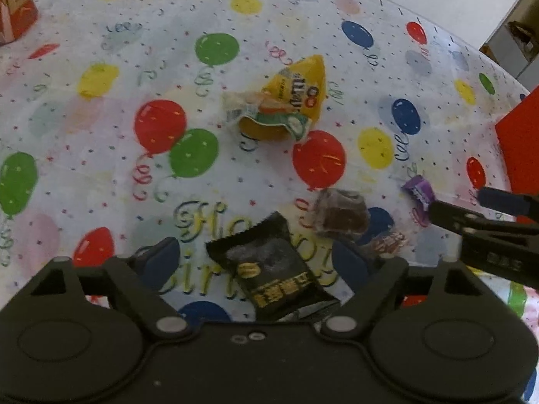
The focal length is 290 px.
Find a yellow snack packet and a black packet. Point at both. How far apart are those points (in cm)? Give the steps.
Yellow snack packet: at (299, 86), depth ≈ 21.4 cm
Black packet: at (273, 275), depth ≈ 15.7 cm
Offset across the image ≈ 12.7 cm
Depth offset = 21.4 - 15.7 = 5.7 cm
Distance = √(offset across the image² + depth offset²) = √(12.7² + 5.7²) = 13.9 cm
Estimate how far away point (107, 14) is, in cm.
26.3
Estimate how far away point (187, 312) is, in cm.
15.8
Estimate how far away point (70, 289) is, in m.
0.07
